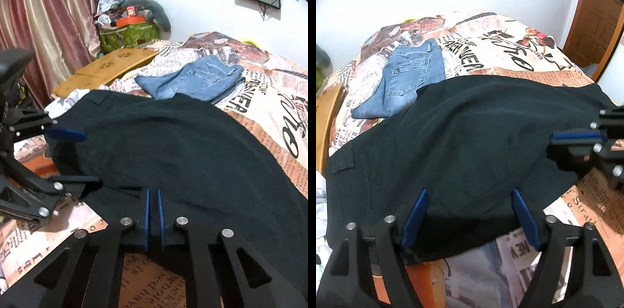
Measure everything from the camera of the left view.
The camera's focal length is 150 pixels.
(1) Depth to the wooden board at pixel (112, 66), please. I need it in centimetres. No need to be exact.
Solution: Looks like 58 cm.
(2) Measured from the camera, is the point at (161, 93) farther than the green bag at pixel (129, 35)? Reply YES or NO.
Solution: NO.
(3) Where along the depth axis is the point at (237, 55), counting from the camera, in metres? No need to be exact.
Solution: It's 0.42 m away.
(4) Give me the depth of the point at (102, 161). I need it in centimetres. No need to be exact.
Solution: Roughly 16 cm from the viewpoint.
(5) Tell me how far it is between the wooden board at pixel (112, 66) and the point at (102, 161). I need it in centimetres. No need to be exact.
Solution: Estimated: 61 cm.
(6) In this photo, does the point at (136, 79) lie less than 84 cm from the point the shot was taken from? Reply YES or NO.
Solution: YES.
